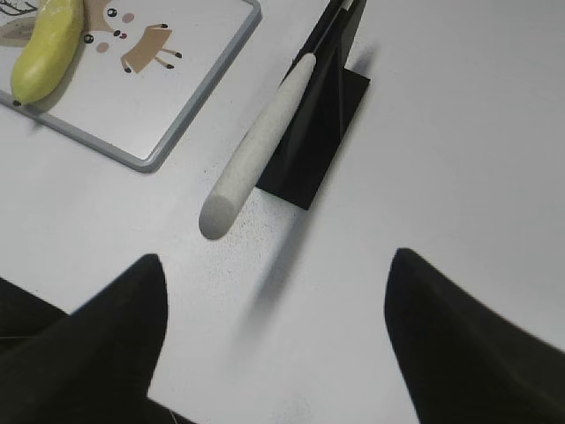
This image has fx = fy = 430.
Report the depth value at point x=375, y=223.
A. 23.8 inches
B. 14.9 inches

B

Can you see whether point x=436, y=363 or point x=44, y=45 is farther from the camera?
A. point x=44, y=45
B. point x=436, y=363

A

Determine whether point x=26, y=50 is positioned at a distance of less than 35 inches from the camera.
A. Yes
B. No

A

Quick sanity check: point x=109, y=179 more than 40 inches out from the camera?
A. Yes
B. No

B

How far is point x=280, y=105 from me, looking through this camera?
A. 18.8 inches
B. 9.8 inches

B

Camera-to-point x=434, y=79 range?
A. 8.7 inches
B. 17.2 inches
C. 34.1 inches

B

